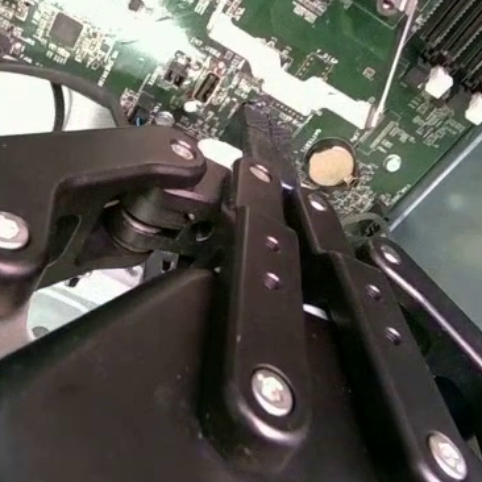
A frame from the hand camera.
[INFO] required jaw opening for the round coin battery at (328,165): 0.9 inches.
